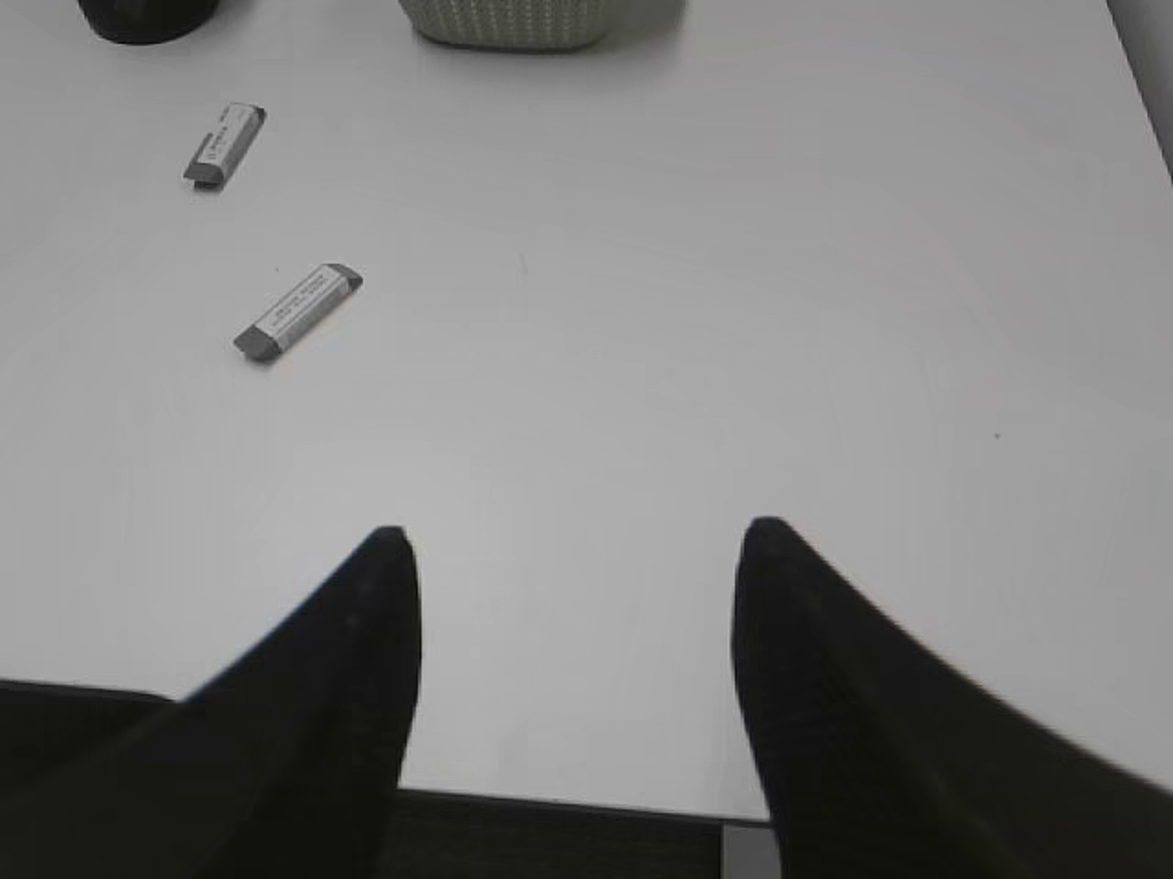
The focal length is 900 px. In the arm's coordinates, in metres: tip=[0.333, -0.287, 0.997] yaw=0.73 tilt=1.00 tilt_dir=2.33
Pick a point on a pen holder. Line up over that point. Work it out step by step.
Pen holder: pixel (515, 26)
Where the gripper would land: (603, 837)
Offset right in the picture ≈ -0.035 m
Offset up in the picture ≈ 0.399 m
Picture right, in the arm's axes = (cos(yaw), sin(yaw)) = (cos(0.73), sin(0.73)) = (0.745, 0.667)
Picture up, in the arm's axes = (-sin(yaw), cos(yaw)) = (-0.667, 0.745)
Move = offset right · picture right + offset up · picture up = -0.035 · (0.745, 0.667) + 0.399 · (-0.667, 0.745) = (-0.292, 0.274) m
New position = tip + move = (0.333, -0.287) + (-0.292, 0.274) = (0.041, -0.013) m
Length of the move = √((-0.292)² + 0.274²) = 0.400 m
Lined up to begin with (within 0.02 m)? 0.400 ≥ 0.02, so no
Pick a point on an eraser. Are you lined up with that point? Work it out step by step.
Eraser: pixel (230, 138)
Where the gripper would land: (603, 837)
Offset right in the picture ≈ -0.181 m
Offset up in the picture ≈ 0.326 m
Picture right, in the arm's axes = (cos(yaw), sin(yaw)) = (cos(0.73), sin(0.73)) = (0.745, 0.667)
Picture up, in the arm's axes = (-sin(yaw), cos(yaw)) = (-0.667, 0.745)
Move = offset right · picture right + offset up · picture up = -0.181 · (0.745, 0.667) + 0.326 · (-0.667, 0.745) = (-0.352, 0.122) m
New position = tip + move = (0.333, -0.287) + (-0.352, 0.122) = (-0.019, -0.165) m
Length of the move = √((-0.352)² + 0.122²) = 0.373 m
Lined up (within 0.02 m)? 0.373 ≥ 0.02, so no
